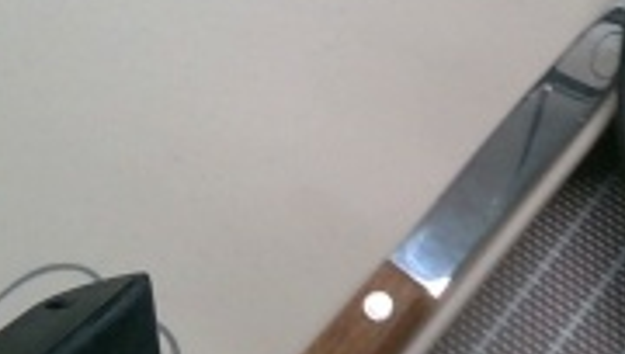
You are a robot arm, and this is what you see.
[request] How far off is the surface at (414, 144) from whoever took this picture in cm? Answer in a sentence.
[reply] From the viewpoint of this photo, the surface at (414, 144) is 18.2 cm away.
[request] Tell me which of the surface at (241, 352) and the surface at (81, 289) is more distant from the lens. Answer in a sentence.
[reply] Between the surface at (241, 352) and the surface at (81, 289), the one lying at greater depth is the surface at (241, 352).
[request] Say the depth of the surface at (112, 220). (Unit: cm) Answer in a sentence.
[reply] The range from the camera to the surface at (112, 220) is 19.0 cm.
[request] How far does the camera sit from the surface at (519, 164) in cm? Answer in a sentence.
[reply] Looking through the camera, the surface at (519, 164) is about 16.8 cm away.
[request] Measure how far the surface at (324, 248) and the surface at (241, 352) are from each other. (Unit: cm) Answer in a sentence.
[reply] The segment joining the surface at (324, 248) and the surface at (241, 352) has a length of 2.9 cm.
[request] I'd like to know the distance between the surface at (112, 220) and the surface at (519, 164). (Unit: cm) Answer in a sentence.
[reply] In the real scene, the surface at (112, 220) and the surface at (519, 164) are separated by 9.6 cm, point to point.
